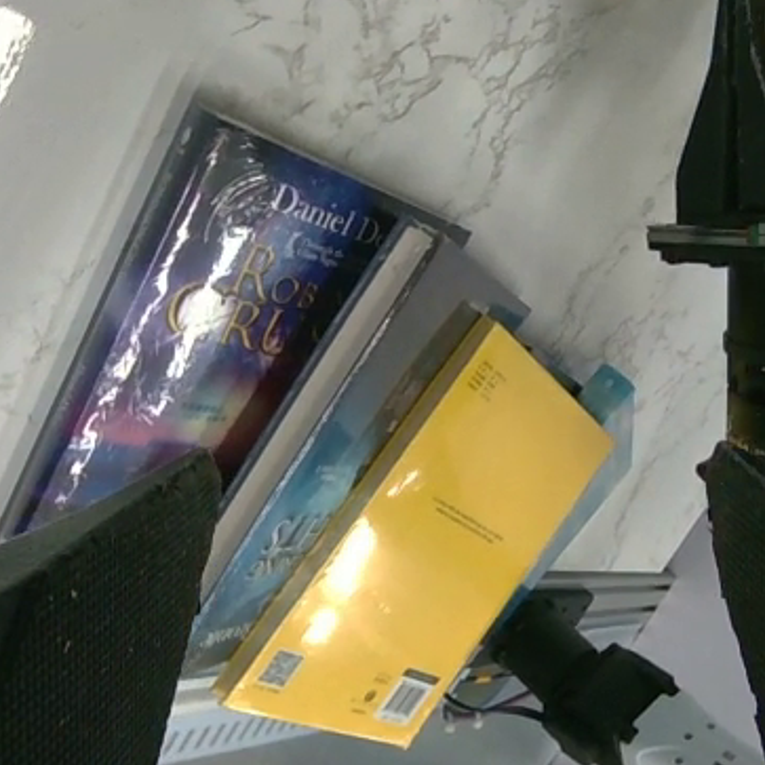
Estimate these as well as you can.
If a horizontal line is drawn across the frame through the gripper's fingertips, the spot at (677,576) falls below it.
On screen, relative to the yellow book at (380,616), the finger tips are higher.
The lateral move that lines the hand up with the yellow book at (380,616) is 4.1 cm to the left.
